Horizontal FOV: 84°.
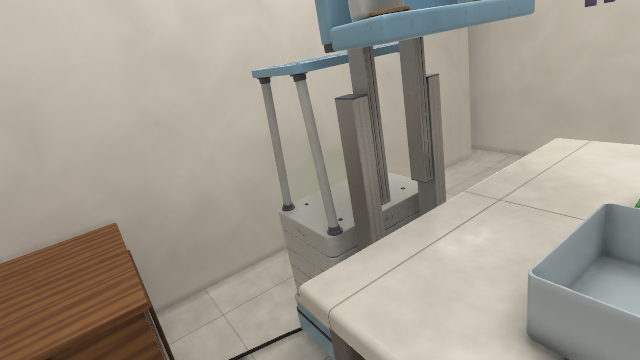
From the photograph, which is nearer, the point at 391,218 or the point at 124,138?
the point at 391,218

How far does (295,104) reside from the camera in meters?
2.177

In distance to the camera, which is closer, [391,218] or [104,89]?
[391,218]

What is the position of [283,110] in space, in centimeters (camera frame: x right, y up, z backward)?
(-21.9, 41.6, -213.8)

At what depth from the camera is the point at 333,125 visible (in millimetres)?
2370

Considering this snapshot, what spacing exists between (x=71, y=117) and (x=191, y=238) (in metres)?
0.813

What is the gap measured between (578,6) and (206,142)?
8.706ft

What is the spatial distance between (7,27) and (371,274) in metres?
1.687

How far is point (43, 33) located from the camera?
4.762ft

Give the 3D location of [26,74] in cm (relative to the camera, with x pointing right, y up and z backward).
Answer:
(-118.8, 42.7, -144.5)

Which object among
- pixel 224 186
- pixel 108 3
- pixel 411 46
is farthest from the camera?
pixel 224 186

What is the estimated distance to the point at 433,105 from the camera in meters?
1.113

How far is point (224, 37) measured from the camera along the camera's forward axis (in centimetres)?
186.2

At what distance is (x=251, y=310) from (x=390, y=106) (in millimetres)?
1696

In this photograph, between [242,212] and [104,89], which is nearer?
[104,89]

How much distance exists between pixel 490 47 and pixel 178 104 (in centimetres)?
261.6

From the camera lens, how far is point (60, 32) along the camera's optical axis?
148.1 centimetres

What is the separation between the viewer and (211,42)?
6.004 ft

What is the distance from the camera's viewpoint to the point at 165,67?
1730 mm

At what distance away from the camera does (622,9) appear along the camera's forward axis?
7.513 ft

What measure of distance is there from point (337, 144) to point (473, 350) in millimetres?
2015

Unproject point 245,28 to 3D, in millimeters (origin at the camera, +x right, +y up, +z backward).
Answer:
(-400, 813, -1916)

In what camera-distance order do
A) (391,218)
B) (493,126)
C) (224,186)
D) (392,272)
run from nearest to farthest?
(392,272) → (391,218) → (224,186) → (493,126)
